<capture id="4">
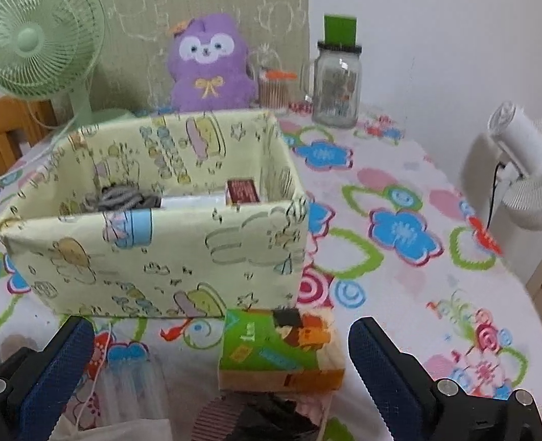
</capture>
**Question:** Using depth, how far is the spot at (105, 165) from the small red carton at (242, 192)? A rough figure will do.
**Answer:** 6 inches

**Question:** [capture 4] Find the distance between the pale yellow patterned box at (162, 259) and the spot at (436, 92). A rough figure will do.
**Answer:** 27 inches

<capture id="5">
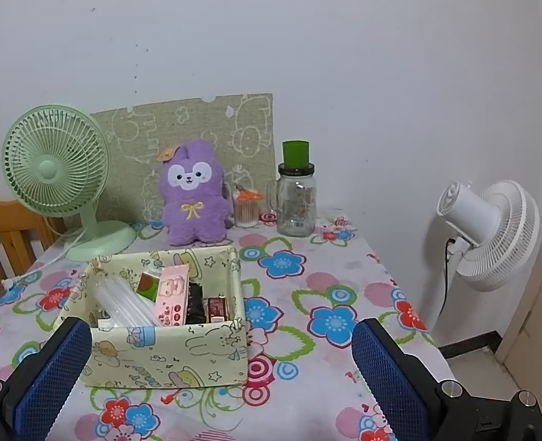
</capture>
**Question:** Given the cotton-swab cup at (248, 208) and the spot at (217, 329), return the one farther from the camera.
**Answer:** The cotton-swab cup at (248, 208)

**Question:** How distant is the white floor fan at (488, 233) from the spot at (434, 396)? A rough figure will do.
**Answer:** 29 inches

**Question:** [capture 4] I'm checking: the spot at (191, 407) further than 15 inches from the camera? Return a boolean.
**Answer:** False

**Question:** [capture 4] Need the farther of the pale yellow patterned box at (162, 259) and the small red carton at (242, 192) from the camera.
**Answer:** The small red carton

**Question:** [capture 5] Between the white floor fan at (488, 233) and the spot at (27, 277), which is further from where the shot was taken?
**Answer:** The white floor fan at (488, 233)

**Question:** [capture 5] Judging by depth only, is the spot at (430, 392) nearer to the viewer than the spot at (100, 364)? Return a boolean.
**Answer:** True

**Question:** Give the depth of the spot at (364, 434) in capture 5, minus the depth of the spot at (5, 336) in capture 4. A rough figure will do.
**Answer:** 3 inches

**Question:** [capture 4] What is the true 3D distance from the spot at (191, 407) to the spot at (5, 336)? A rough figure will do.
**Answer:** 7 inches

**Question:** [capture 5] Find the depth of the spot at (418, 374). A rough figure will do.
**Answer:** 3 inches

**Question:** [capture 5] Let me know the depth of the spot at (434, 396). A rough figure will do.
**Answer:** 3 inches

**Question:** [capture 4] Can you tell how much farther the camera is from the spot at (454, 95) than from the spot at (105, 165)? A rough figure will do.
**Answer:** 13 inches

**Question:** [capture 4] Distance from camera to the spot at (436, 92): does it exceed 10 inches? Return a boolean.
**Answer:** True

